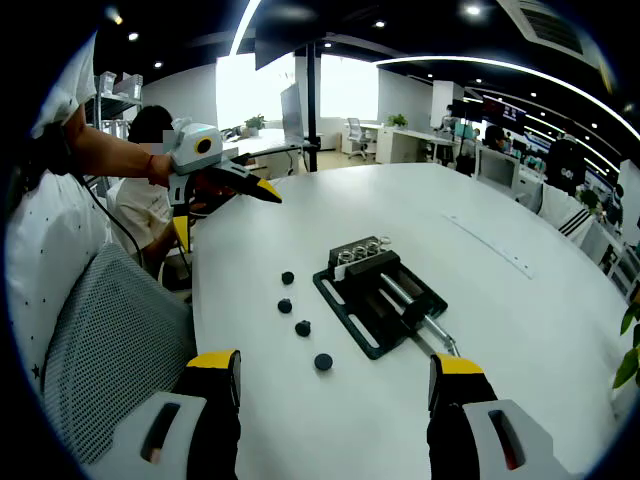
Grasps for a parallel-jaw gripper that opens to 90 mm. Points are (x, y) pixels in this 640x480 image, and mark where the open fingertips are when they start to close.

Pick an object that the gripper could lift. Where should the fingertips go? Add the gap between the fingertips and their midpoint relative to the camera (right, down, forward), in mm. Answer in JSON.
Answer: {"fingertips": [[304, 364], [342, 363]], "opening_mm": 41, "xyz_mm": [-7, 118, 205]}

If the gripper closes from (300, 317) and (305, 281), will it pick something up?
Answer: No

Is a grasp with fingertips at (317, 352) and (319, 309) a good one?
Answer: No

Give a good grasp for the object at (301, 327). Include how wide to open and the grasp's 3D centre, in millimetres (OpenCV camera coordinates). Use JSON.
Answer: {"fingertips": [[286, 331], [320, 326]], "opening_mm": 41, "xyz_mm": [-31, 89, 240]}

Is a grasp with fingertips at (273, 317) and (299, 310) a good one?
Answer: No

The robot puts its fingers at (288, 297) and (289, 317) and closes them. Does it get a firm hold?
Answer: Yes

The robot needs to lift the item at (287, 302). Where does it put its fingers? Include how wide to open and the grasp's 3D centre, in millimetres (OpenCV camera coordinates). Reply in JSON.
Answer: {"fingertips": [[266, 314], [303, 300]], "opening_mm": 53, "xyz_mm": [-58, 69, 266]}

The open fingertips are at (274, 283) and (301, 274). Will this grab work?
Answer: Yes

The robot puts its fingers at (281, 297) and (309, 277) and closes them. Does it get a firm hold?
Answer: No

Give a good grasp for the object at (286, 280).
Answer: [[272, 288], [301, 271]]

